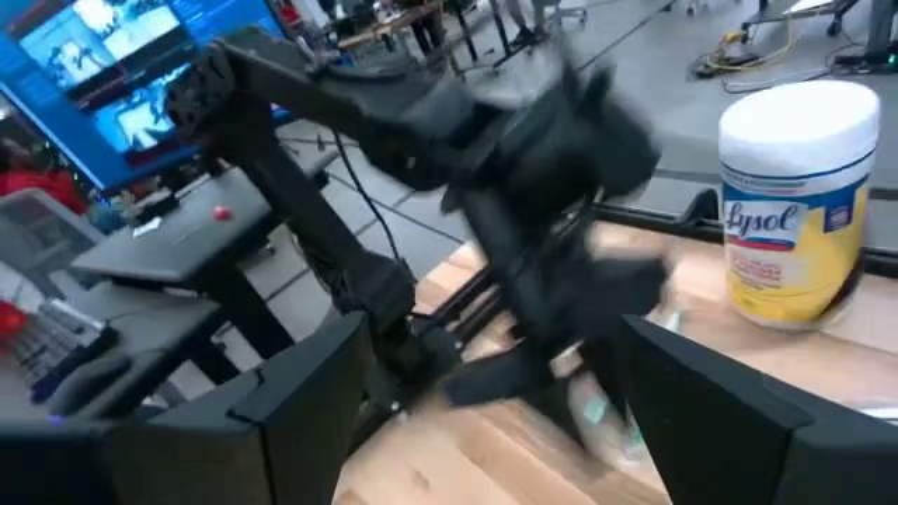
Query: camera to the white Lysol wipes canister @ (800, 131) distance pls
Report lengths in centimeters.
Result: roughly 34.2 centimeters
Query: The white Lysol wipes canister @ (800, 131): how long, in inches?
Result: roughly 8.8 inches
